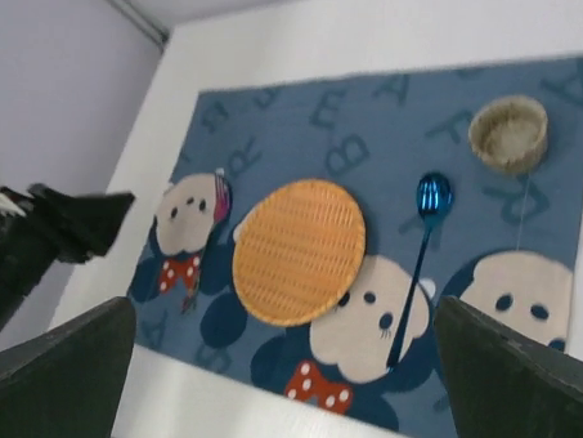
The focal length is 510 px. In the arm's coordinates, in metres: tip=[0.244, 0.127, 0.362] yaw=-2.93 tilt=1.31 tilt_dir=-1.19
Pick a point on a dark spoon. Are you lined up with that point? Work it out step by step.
Dark spoon: pixel (434, 195)
Where the gripper would land if lowered straight down: (510, 394)
Offset right in the picture ≈ -0.043 m
Offset up in the picture ≈ 0.199 m
Picture right, in the arm's axes = (cos(yaw), sin(yaw)) = (cos(-2.93), sin(-2.93)) = (-0.978, -0.210)
Picture up, in the arm's axes = (-sin(yaw), cos(yaw)) = (0.210, -0.978)
Move = offset right * picture right + offset up * picture up = -0.043 * (-0.978, -0.210) + 0.199 * (0.210, -0.978) = (0.084, -0.186) m
Target = tip + move = (0.244, 0.127) + (0.084, -0.186) = (0.328, -0.059) m
Length of the move = sqrt(0.084^2 + (-0.186)^2) = 0.204 m
Lined up (within 0.02 m)? 0.204 >= 0.02, so no
